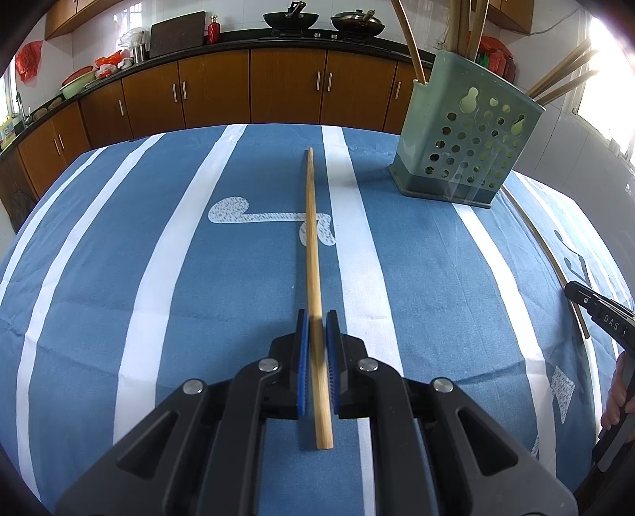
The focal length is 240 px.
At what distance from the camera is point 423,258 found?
0.559ft

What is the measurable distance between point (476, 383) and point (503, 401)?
0.028 metres

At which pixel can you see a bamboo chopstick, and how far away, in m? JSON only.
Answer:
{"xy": [311, 238], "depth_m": 0.163}

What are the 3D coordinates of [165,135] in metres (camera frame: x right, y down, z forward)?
(-0.225, -0.184, 0.276)

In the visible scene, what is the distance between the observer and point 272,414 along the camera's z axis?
6.0 centimetres

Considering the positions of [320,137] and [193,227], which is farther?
[320,137]

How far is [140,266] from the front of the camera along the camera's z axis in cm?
14.1

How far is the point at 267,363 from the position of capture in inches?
2.92

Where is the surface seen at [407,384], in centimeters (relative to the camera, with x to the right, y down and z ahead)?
(3.0, 4.2, 6.9)

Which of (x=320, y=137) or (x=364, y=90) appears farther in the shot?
(x=364, y=90)

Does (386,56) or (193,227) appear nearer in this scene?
(193,227)

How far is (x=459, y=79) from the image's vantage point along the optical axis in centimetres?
12.3

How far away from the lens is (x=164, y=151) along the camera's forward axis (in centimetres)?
24.4

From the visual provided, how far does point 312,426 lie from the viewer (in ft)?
0.316

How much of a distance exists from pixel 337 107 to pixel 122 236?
1305mm

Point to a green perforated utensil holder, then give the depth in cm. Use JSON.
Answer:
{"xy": [468, 135], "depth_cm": 16.5}

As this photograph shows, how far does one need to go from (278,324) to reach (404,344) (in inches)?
2.84

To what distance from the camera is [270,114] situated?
1132 mm

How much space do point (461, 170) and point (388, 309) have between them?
6.40 inches
